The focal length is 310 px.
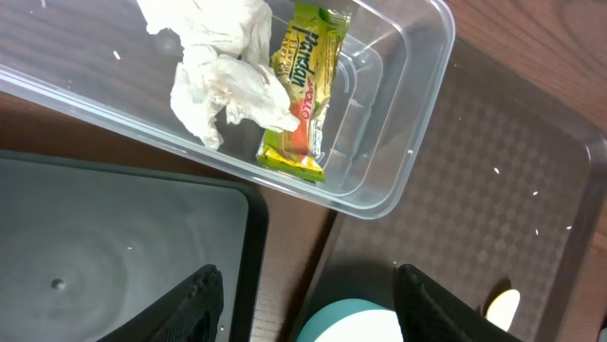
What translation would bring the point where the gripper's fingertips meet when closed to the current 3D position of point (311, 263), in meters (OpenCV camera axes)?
(0.006, 0.046, 0.173)

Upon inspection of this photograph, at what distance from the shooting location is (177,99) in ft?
0.659

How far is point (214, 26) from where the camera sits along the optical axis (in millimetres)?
197

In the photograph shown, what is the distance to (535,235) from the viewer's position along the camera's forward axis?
33.6 centimetres

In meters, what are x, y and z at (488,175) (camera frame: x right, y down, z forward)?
(0.187, 0.004, 0.314)

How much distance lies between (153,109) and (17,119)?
84 millimetres

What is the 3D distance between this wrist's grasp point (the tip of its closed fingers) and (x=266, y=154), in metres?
0.139

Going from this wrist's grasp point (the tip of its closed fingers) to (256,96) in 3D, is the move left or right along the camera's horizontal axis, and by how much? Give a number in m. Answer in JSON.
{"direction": "left", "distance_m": 0.031}

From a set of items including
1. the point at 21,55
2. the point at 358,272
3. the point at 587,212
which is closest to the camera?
the point at 21,55

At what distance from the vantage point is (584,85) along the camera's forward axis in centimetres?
35.0

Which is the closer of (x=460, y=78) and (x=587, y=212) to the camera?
(x=460, y=78)

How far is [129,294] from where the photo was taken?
22.8 cm

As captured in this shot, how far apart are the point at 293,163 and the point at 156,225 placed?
11.3 centimetres

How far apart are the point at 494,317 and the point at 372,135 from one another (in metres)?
0.241

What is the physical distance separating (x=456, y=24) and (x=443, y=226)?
0.198 m

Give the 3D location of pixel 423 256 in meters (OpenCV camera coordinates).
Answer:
(0.113, 0.081, 0.296)

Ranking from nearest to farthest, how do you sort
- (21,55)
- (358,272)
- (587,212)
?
(21,55) < (358,272) < (587,212)

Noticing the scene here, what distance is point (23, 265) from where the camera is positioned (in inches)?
8.20

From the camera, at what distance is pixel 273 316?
261 millimetres

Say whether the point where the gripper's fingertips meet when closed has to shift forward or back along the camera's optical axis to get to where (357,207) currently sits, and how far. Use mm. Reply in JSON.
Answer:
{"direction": "forward", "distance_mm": 69}

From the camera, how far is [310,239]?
0.266 m

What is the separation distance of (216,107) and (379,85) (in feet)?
0.461

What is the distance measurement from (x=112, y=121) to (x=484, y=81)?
33.1 centimetres

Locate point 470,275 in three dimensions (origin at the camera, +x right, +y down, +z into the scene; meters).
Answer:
(0.169, 0.107, 0.314)

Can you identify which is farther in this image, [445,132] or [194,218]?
[445,132]

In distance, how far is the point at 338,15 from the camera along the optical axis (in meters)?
0.206

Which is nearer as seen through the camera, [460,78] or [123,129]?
[123,129]
